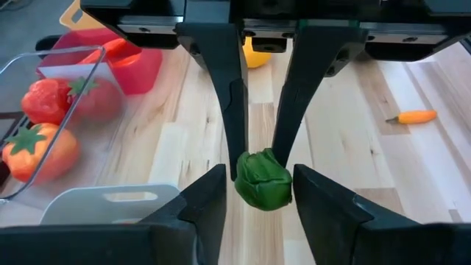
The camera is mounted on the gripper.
If something moved straight from the lens to each object at the same pace, which trip, to the green pepper seen at <263, 180> or the yellow lemon, would be quicker? Answer: the green pepper
If a bug swapped left and right in a detector, which object would it wrongly call the right one, the orange toy pepper seen at <23, 151> or the green pepper seen at <263, 180>? Answer: the orange toy pepper
To stop the orange toy pepper seen at <23, 151> from being pushed sideways into the green pepper seen at <263, 180>, which side of the orange toy pepper seen at <23, 151> should a stopper go on, right or left, as the camera sees it? Answer: right
